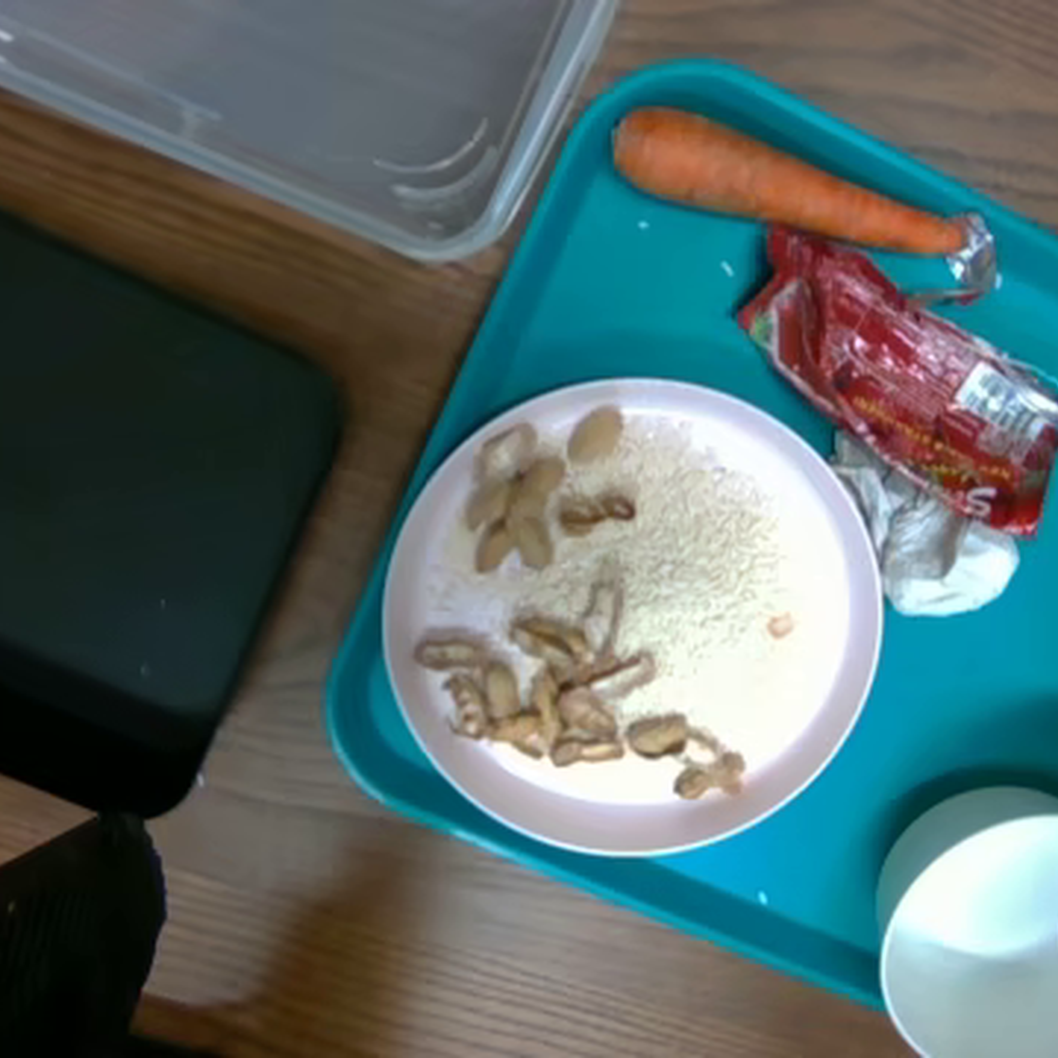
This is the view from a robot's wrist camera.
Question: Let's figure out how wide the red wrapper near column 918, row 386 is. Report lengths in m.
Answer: Probably around 0.054 m.

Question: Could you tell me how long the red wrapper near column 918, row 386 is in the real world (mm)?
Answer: 124 mm end to end.

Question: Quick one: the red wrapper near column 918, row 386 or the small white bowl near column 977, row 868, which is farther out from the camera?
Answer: That would be the small white bowl.

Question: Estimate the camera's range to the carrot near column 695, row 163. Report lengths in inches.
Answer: 12.5 in or so.

